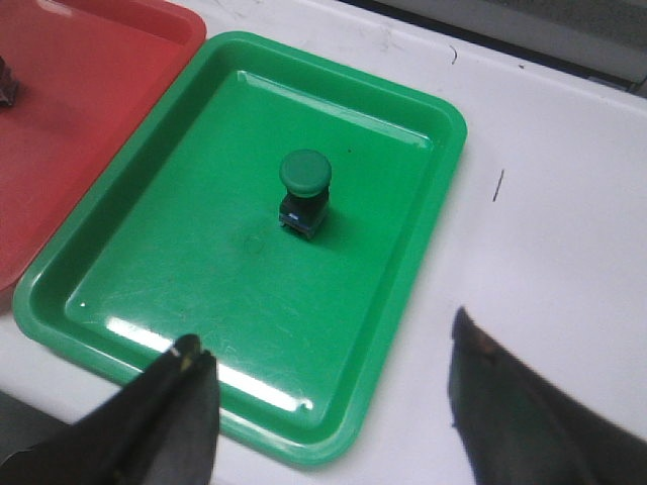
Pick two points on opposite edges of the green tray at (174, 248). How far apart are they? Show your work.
Actual span: about 25.9 cm
Edge pixels: (96, 182), (407, 296)
Span in the image = sqrt((407 - 96)^2 + (296 - 182)^2) = 331 px
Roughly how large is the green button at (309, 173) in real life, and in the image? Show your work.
Actual span: about 3.6 cm
Edge pixels: (280, 173), (331, 173)
Span in the image = 331 - 280 = 51 px
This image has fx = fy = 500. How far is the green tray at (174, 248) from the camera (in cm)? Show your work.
Depth = focal length * actual span / span in the image = 500 * 25.9 / 331 = 39.1 cm
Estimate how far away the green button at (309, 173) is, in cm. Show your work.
Depth = focal length * actual span / span in the image = 500 * 3.6 / 51 = 35.3 cm
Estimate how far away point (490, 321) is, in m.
0.39
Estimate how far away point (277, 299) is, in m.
0.38
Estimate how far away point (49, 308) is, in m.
0.36
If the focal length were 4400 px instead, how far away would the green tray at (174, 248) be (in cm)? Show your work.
Depth = focal length * actual span / span in the image = 4400 * 25.9 / 331 = 344.3 cm
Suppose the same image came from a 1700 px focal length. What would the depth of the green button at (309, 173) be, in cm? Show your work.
Depth = focal length * actual span / span in the image = 1700 * 3.6 / 51 = 120.0 cm
